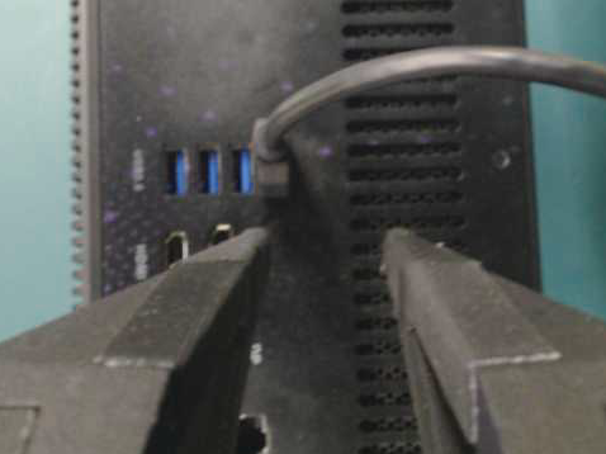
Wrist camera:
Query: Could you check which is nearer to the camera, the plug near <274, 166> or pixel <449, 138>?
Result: plug near <274, 166>
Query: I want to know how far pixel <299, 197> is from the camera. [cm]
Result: 20.4
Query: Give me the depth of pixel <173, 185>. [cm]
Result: 20.6
